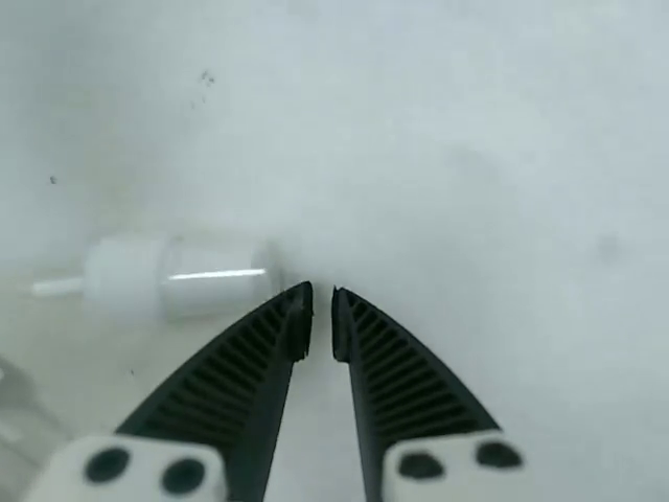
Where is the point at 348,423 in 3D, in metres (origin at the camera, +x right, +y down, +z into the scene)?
(0.001, 0.063, 0.173)

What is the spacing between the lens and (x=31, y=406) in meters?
0.174

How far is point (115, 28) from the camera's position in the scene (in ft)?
0.405

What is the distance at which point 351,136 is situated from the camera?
128 mm

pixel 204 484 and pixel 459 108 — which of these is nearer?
pixel 204 484

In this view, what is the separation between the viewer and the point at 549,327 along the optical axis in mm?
149

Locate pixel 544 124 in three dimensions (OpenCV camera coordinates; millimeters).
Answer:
(52, -33, 125)

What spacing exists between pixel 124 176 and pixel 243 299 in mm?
50

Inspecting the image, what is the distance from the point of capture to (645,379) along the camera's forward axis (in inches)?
6.11

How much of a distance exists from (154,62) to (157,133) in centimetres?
1.9

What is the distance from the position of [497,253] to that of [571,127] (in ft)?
0.129

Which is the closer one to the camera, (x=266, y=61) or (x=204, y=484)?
(x=204, y=484)

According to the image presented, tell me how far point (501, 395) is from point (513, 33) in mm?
113

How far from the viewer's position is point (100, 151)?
13.7 cm

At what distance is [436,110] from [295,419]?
0.118 m

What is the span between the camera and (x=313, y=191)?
136 millimetres

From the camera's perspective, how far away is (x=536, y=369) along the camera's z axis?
0.155m

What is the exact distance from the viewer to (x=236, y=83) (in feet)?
0.414

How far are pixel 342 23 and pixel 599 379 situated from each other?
135 millimetres

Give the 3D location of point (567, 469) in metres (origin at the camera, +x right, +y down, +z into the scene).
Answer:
(0.081, 0.079, 0.172)
